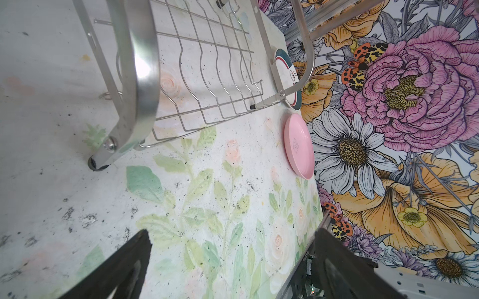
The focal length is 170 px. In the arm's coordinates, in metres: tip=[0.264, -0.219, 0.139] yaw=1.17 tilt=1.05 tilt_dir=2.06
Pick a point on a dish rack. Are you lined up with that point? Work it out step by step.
Dish rack: at (203, 98)
Going straight down, the gripper lands at: (142, 218)
Offset right in the picture ≈ 0.075 m
Offset up in the picture ≈ 0.171 m
Picture right, in the arm's axes = (cos(yaw), sin(yaw)) = (cos(1.17), sin(1.17)) = (0.390, 0.921)
Picture up, in the arm's axes = (-sin(yaw), cos(yaw)) = (-0.921, 0.390)
Move = offset right × picture right + offset up × picture up = 0.075 × (0.390, 0.921) + 0.171 × (-0.921, 0.390) = (-0.128, 0.136) m
Target = tip + move = (0.264, -0.219) + (-0.128, 0.136) = (0.136, -0.083) m
Distance to move = √((-0.128)² + 0.136²) = 0.187 m
Lined up (within 0.02 m)? 0.187 ≥ 0.02, so no
